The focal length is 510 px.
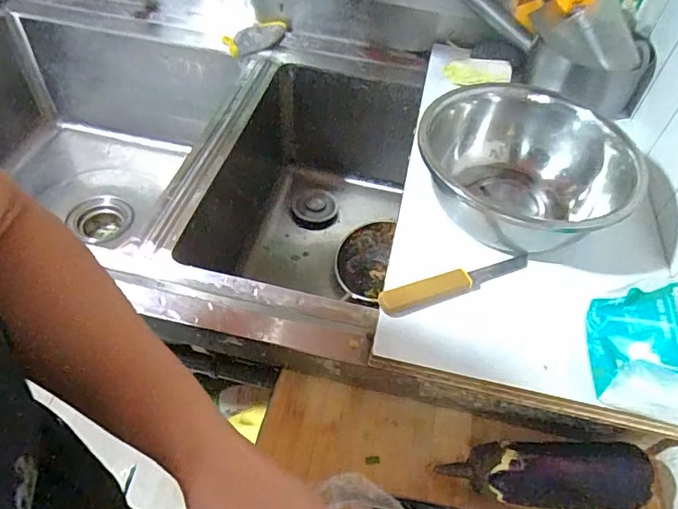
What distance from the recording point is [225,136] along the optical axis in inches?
35.96

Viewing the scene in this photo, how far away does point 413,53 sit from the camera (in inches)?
34.66

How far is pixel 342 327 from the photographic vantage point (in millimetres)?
524

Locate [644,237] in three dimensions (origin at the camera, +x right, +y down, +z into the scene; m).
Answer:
(0.351, -0.020, 0.588)

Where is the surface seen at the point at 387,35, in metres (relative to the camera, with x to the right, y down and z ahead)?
(0.083, -0.375, 0.876)

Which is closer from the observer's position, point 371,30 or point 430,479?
point 430,479

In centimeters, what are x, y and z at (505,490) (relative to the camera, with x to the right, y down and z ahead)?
(14.5, 20.6, 44.8)

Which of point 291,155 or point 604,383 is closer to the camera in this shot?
point 604,383

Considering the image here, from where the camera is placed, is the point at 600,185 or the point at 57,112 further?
the point at 57,112

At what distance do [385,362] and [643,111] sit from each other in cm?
52.1

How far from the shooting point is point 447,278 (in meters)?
0.513

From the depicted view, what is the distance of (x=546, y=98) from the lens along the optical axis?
24.06 inches

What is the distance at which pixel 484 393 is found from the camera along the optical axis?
481 millimetres

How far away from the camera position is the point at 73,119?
41.16 inches

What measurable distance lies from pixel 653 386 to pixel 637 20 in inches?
25.20

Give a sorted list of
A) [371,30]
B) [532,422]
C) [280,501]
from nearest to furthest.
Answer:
[280,501] < [532,422] < [371,30]

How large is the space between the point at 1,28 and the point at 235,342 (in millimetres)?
814

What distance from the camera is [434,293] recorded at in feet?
1.659

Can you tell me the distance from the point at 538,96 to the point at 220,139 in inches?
21.73

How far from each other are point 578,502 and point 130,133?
98.4 cm

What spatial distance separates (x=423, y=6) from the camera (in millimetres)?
818

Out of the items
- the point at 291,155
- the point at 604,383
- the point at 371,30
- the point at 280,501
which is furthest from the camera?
the point at 291,155

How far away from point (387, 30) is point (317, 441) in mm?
677
